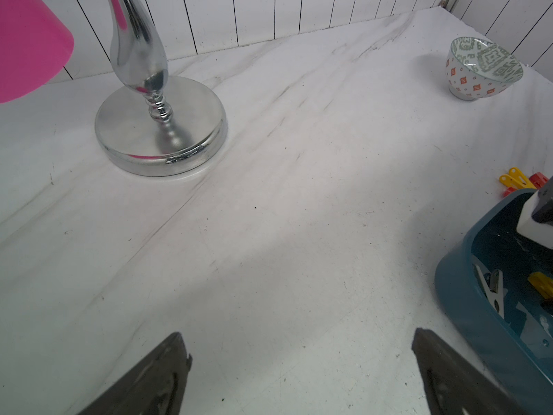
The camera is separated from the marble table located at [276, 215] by 257 millimetres.
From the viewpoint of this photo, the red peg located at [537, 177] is 293 millimetres away.
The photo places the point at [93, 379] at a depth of 184 millimetres.
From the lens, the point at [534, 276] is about 231 millimetres away.
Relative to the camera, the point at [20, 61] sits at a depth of 155 millimetres.
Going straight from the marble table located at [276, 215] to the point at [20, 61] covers 210 millimetres.
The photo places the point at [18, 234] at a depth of 232 millimetres.
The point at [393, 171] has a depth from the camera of 295 millimetres.
